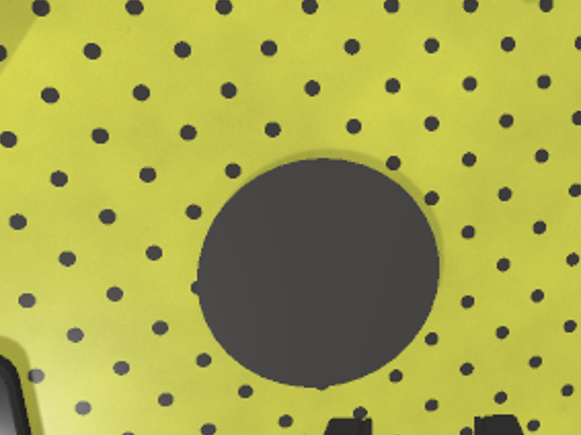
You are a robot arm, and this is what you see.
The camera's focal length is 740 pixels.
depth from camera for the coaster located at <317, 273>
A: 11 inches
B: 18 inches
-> A
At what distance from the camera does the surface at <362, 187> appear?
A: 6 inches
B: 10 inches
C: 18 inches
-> B
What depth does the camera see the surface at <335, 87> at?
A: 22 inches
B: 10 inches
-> B
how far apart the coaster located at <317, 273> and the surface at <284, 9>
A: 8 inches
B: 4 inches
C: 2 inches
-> B
